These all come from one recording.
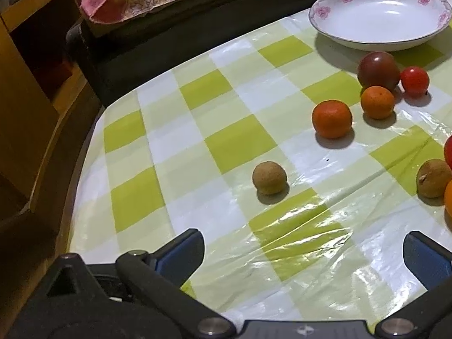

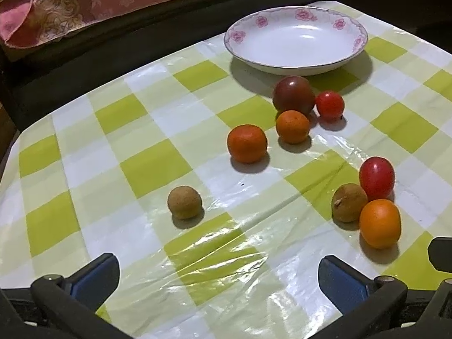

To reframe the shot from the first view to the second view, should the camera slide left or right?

right

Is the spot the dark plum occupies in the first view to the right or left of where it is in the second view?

right

